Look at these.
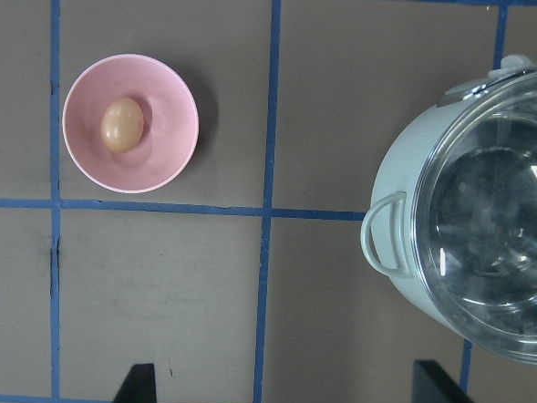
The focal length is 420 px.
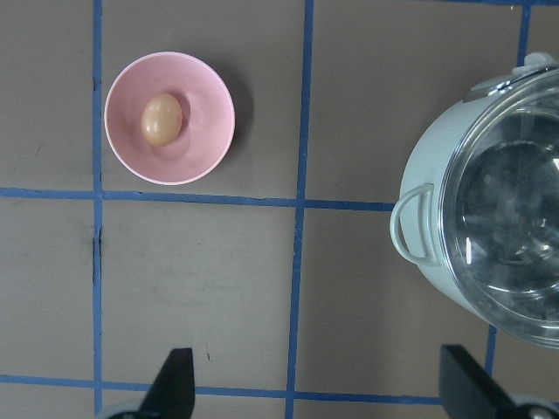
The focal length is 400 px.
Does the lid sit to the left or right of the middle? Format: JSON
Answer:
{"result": "right"}
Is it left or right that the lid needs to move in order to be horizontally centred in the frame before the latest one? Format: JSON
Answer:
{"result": "left"}
